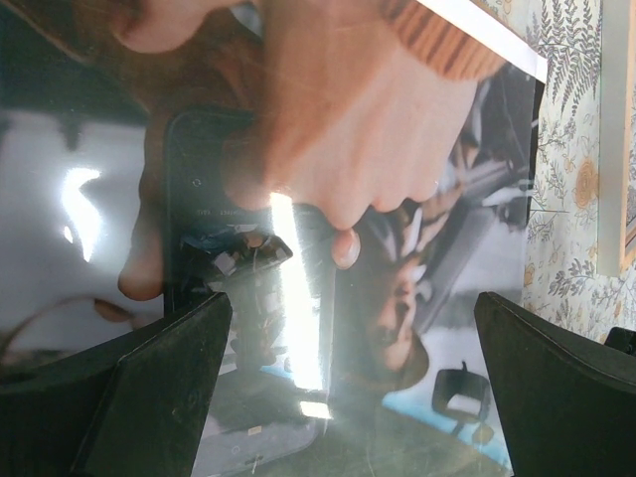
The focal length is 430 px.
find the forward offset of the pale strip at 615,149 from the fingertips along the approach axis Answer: roughly 22.9 cm
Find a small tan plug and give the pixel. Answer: I can't spot any small tan plug.
